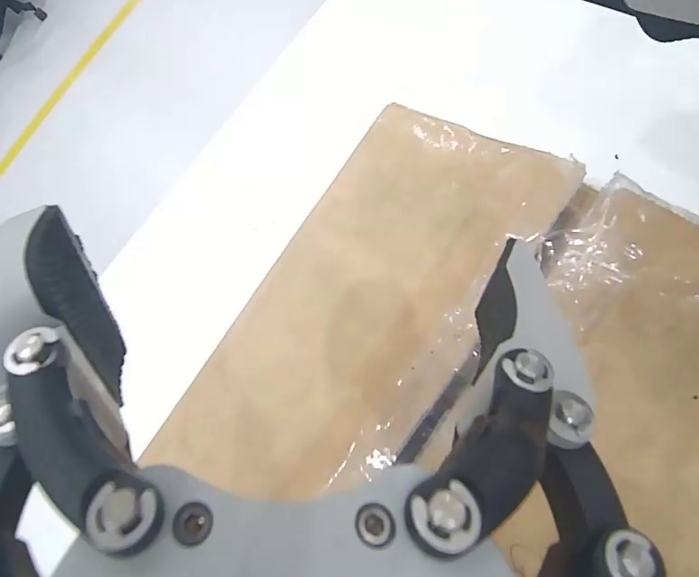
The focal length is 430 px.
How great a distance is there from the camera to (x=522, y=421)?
82mm

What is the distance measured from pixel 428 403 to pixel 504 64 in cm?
35.1

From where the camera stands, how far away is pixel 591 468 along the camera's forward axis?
87mm

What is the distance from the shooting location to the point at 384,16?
1.515 ft

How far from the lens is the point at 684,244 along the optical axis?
187mm

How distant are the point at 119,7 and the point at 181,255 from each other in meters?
1.92

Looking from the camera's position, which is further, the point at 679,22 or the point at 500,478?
the point at 679,22

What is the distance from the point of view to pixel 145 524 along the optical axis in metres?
0.06

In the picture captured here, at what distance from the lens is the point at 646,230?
0.19 m

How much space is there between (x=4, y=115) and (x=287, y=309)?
2445 millimetres

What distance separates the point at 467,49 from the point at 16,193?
196.1cm

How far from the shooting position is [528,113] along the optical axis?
0.39 metres

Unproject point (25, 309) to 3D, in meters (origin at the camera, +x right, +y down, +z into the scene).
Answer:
(-0.061, 0.005, 0.074)

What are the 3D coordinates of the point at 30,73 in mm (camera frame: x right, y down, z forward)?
(-1606, -1065, 1804)

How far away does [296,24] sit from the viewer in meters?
1.30

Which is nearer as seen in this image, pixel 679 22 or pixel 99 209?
pixel 679 22
